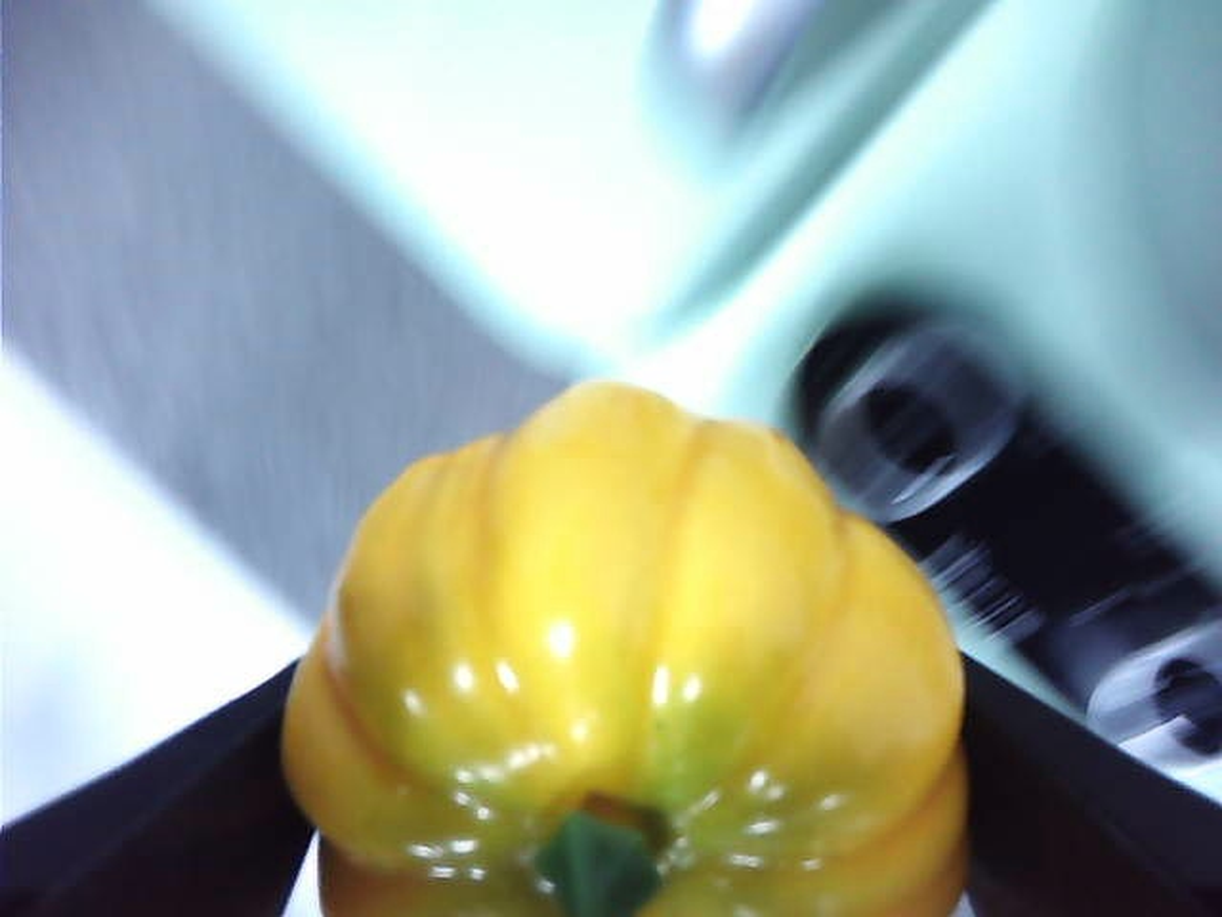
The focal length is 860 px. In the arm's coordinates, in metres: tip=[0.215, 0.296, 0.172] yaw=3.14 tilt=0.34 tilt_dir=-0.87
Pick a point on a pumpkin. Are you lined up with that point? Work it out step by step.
Pumpkin: at (631, 671)
Going straight down, the gripper lands at: (633, 662)
Gap right in the picture ≈ 0.009 m
Gap up in the picture ≈ 0.016 m
Picture right, in the arm's axes = (cos(yaw), sin(yaw)) = (cos(3.14), sin(3.14)) = (-1.000, 0.002)
Picture up, in the arm's axes = (-sin(yaw), cos(yaw)) = (-0.002, -1.000)
Move = gap right × picture right + gap up × picture up = 0.009 × (-1.000, 0.002) + 0.016 × (-0.002, -1.000) = (-0.009, -0.016) m
Goal = tip + move = (0.215, 0.296) + (-0.009, -0.016) = (0.206, 0.280) m
Length of the move = √((-0.009)² + (-0.016)²) = 0.018 m
Lined up (within 0.02 m)? 0.018 < 0.02, so yes
